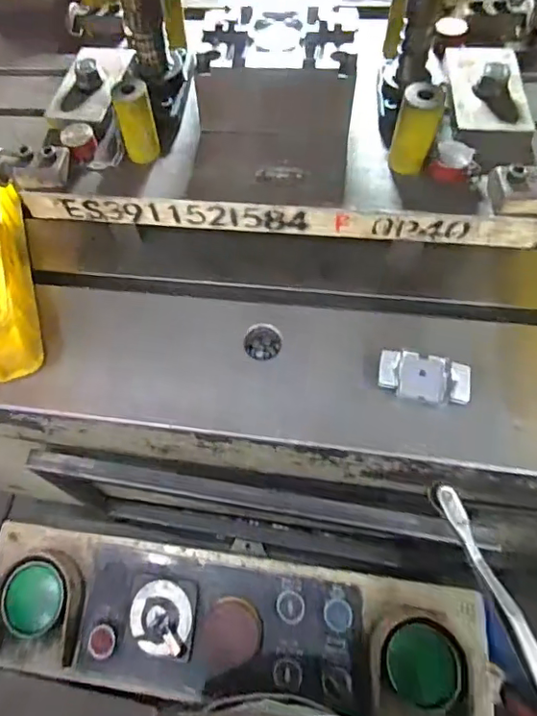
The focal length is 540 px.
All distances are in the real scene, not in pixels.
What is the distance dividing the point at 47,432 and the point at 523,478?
54.5 cm

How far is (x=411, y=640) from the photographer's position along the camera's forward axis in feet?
2.067

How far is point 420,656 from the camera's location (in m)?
0.628

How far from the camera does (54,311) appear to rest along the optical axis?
661 millimetres

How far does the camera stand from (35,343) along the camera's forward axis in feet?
2.099

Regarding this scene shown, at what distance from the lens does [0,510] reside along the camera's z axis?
5.074 ft

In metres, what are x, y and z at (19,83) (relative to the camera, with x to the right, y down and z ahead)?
(-0.519, -0.572, 0.972)

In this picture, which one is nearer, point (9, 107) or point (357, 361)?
point (357, 361)

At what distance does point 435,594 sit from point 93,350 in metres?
0.466

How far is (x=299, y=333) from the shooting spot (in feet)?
2.170

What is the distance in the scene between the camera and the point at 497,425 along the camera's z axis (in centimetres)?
63.6

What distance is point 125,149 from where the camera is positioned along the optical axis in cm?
59.4

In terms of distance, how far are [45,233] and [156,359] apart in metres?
0.250

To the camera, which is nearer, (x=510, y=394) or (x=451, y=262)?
(x=510, y=394)

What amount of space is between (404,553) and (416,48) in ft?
3.453

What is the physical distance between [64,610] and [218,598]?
0.560 feet

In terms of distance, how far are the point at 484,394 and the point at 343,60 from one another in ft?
1.306

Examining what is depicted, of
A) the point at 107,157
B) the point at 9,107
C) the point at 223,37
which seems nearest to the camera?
the point at 223,37

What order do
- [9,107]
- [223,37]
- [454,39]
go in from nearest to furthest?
[223,37], [454,39], [9,107]

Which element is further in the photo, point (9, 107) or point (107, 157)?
point (9, 107)

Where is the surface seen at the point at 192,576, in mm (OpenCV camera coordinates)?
(-94, 240, 674)

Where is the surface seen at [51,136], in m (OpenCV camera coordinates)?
(-0.282, -0.287, 0.623)

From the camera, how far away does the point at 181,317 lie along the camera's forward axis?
0.659m
